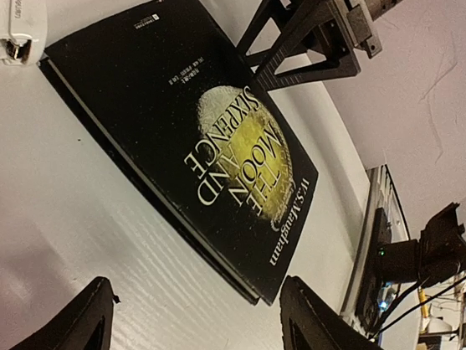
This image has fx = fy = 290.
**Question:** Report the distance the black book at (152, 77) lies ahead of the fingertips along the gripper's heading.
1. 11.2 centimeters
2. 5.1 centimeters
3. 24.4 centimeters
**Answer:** 1

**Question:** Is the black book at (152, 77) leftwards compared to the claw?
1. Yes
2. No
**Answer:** 1

